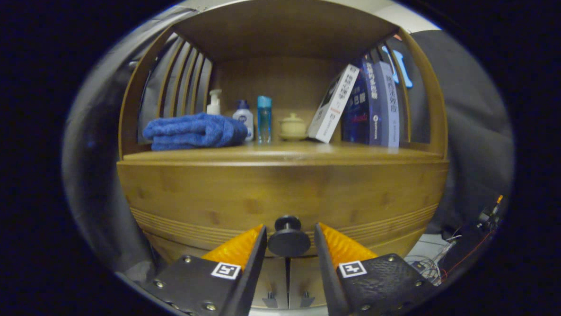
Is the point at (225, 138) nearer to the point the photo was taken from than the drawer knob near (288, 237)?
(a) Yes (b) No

(b) No

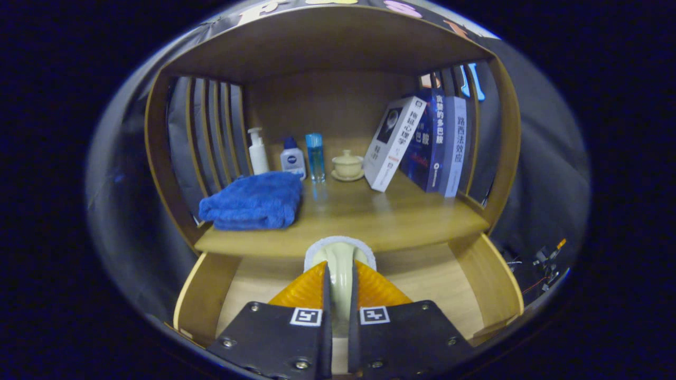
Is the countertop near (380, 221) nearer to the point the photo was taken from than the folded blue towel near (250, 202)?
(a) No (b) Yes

(a) No

